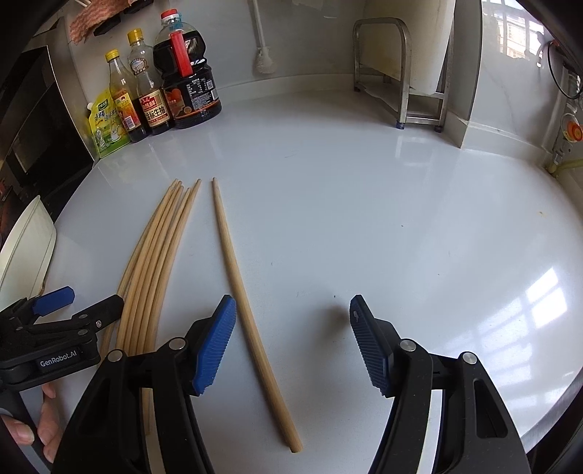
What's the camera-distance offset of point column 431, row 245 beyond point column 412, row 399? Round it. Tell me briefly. By about 4 inches.
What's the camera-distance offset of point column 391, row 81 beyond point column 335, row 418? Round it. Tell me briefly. By about 10 inches.
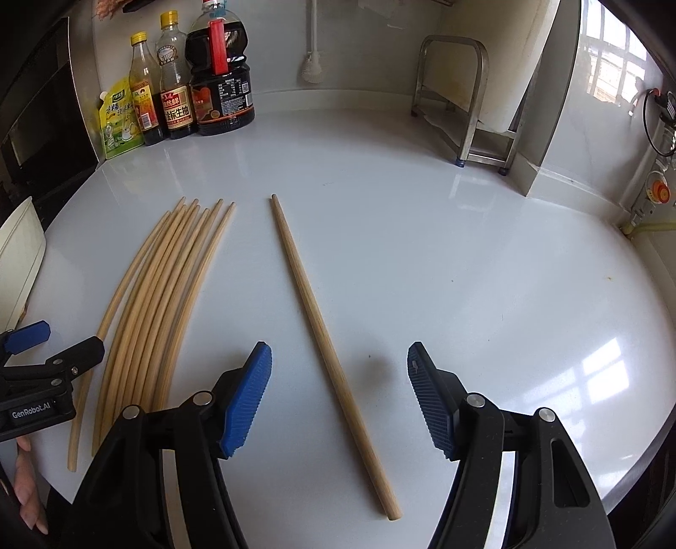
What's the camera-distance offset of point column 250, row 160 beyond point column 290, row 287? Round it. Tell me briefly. By about 4 inches.
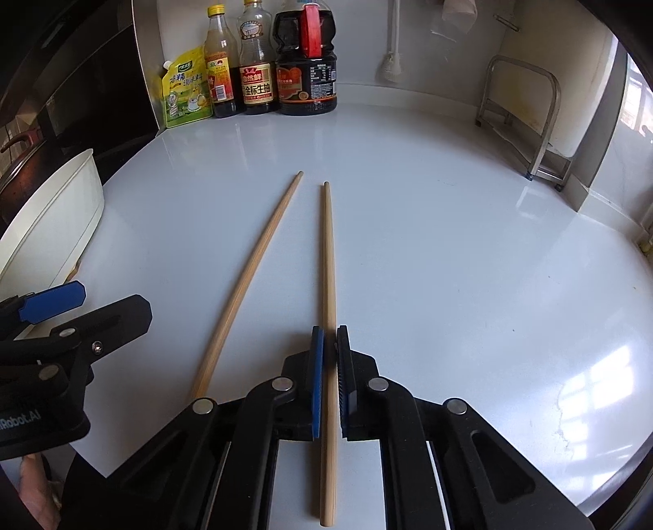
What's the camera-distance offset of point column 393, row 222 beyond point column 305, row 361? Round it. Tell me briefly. By about 4 inches.
